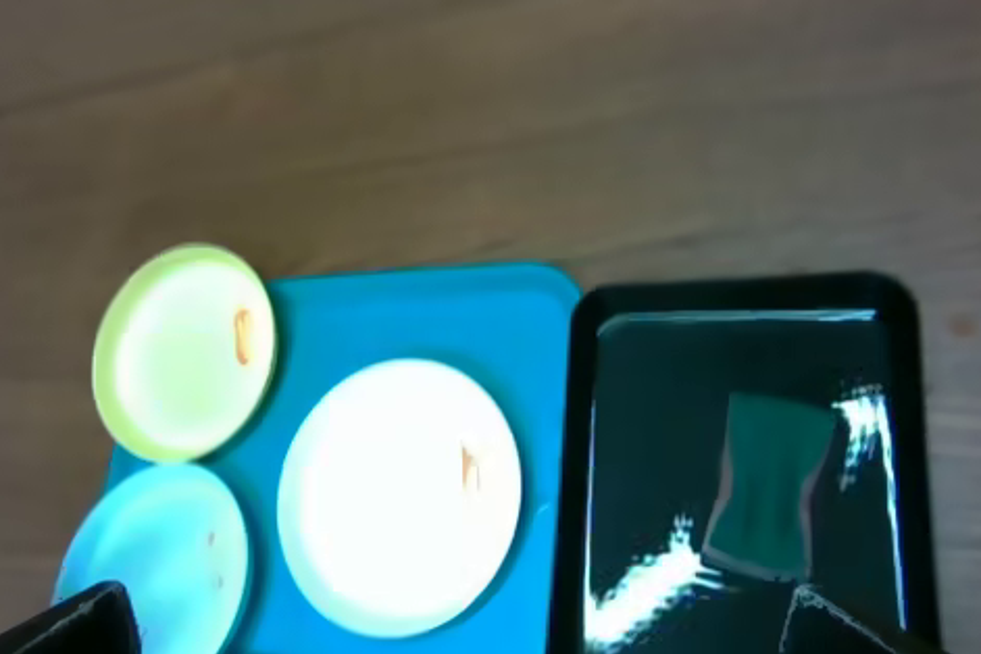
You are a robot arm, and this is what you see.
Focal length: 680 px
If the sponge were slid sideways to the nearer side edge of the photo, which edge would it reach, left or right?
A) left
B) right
B
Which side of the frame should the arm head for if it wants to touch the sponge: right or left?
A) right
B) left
A
